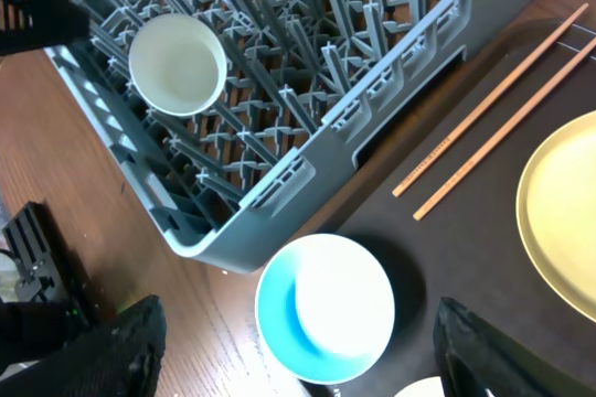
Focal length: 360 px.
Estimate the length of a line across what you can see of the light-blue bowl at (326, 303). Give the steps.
True size ≈ 11.8 cm
Edge pixels: (275, 358), (375, 258)
Size in pixels = √((375 − 275)² + (358 − 258)²) = 141 px
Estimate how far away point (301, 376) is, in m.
0.286
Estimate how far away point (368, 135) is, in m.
0.333
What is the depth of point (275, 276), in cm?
32.8
